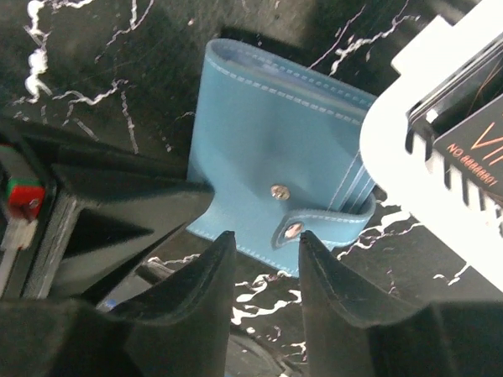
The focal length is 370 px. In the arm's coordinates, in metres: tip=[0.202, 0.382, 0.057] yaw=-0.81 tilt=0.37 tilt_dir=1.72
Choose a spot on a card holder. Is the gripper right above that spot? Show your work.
Card holder: pixel (276, 159)
Where the gripper would land: (280, 204)
Offset right in the picture: about -0.001 m
Offset up in the picture: about 0.025 m
Picture right, in the arm's axes = (cos(yaw), sin(yaw)) = (cos(-0.81), sin(-0.81)) = (0.689, -0.724)
Picture up, in the arm's axes = (-sin(yaw), cos(yaw)) = (0.724, 0.689)
Move = offset right * picture right + offset up * picture up = -0.001 * (0.689, -0.724) + 0.025 * (0.724, 0.689) = (0.017, 0.018) m
Goal = tip + move = (0.202, 0.382) + (0.017, 0.018) = (0.219, 0.400) m
Length of the move = sqrt(0.017^2 + 0.018^2) = 0.025 m
Lined up (within 0.02 m)? 0.025 >= 0.02, so no
